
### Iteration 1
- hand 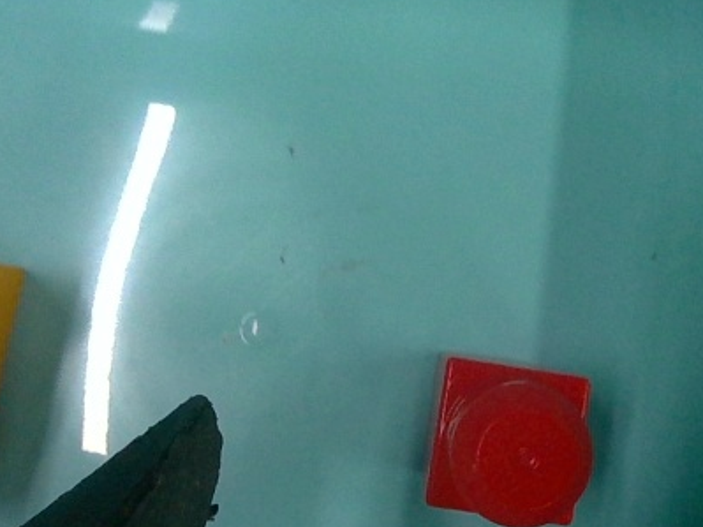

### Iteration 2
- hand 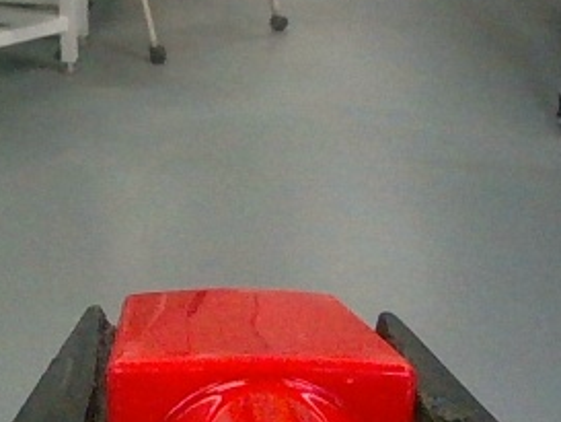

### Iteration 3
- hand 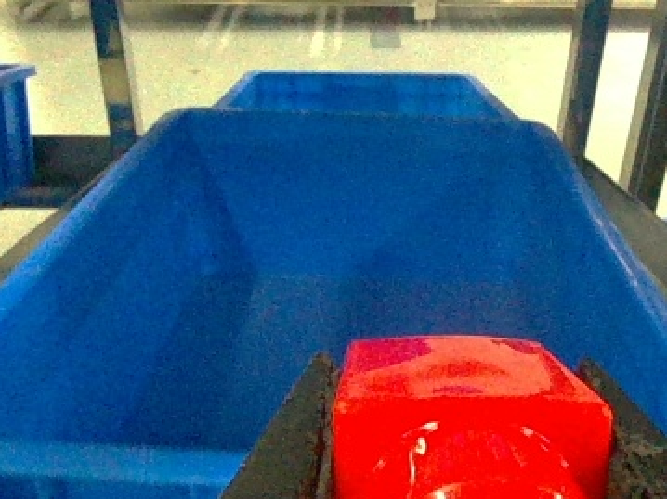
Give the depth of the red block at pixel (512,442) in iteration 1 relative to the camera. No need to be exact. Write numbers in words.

Thirteen centimetres

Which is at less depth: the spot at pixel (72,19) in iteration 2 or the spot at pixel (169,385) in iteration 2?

The spot at pixel (169,385) in iteration 2

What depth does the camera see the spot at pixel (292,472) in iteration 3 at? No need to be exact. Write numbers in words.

Seven centimetres

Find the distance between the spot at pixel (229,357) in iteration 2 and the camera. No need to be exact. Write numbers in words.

Nine centimetres

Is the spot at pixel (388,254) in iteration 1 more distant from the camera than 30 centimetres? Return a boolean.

False

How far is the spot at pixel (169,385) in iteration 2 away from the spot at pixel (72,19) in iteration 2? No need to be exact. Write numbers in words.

Two hundred forty-one centimetres

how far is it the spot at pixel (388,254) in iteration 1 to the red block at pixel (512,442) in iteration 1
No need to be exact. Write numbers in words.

Seven centimetres

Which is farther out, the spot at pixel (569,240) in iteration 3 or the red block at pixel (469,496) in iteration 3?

The spot at pixel (569,240) in iteration 3

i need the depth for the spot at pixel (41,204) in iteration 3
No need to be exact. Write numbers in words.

One hundred six centimetres

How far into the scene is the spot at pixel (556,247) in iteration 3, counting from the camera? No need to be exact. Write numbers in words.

Fifty-four centimetres

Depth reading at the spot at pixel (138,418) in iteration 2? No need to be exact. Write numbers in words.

Eight centimetres

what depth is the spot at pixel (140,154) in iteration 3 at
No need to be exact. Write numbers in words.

Fifty-six centimetres

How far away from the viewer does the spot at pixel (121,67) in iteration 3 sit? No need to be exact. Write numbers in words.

One hundred four centimetres

